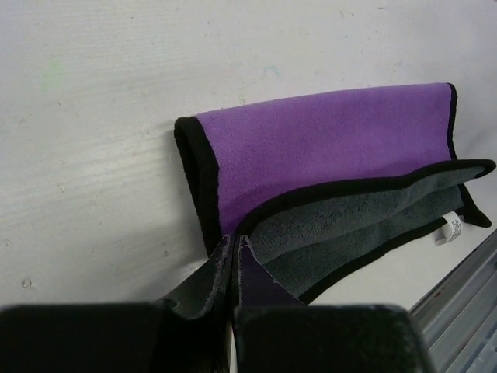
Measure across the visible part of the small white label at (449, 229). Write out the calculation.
True span ≈ 3.1 cm
Opposite edges: (447, 242), (454, 212)
Span in pixels = √((454 - 447)² + (242 - 212)²) = 31 px
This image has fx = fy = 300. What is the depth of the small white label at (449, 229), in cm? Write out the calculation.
Distance = focal length × true span / span in pixels = 300 × 3.1 / 31 = 30.0 cm
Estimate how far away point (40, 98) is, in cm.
15.2
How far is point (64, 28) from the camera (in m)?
0.16
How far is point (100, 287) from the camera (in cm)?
15.3
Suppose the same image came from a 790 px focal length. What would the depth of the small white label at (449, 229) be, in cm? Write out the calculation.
Distance = focal length × true span / span in pixels = 790 × 3.1 / 31 = 79.0 cm
